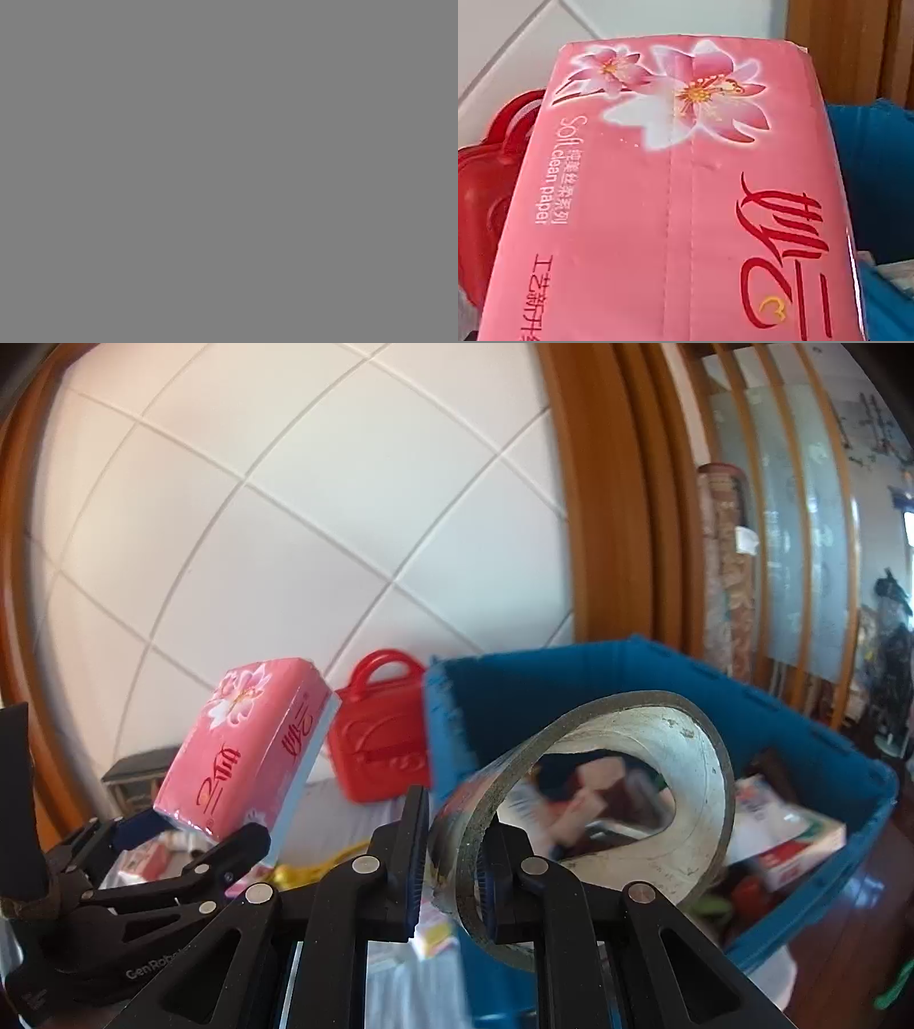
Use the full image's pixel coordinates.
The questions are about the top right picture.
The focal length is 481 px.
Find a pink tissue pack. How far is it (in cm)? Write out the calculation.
Position in the image: (674, 244)
Edges: (499, 240), (853, 230)
Span in the image = √((853 − 499)² + (240 − 230)²) = 354 px
True span ≈ 8.5 cm
Depth = focal length × true span ÷ span in the image = 481 × 8.5 ÷ 354 = 11.5 cm
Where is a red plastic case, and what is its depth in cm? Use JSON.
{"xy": [480, 213], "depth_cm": 54.7}
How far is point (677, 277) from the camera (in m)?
0.10
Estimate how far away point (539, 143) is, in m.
0.13
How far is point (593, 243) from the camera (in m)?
0.11
